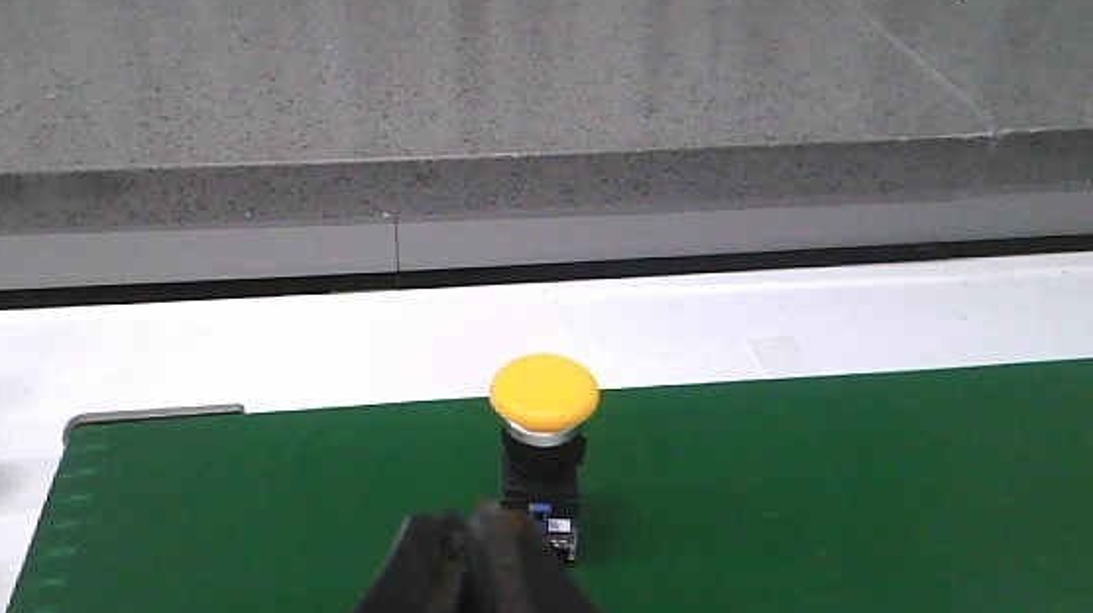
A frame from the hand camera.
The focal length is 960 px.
The yellow button seen at column 545, row 390 to the green conveyor belt seen at column 889, row 511, how far? [meters] 0.155 metres
0.015 metres: is the yellow button seen at column 545, row 390 wider than that? Return a boolean. true
How far away does the yellow button seen at column 545, row 390 sit from the point where this was shot? [meters] 0.342 metres
